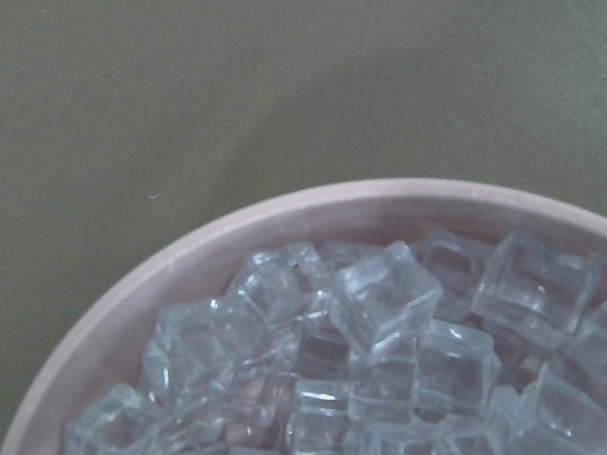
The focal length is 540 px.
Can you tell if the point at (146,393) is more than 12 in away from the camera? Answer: no
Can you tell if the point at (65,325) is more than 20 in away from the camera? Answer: no
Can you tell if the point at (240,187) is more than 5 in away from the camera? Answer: yes
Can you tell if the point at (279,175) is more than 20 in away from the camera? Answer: no
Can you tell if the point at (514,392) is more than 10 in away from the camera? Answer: no
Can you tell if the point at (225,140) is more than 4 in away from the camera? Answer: yes
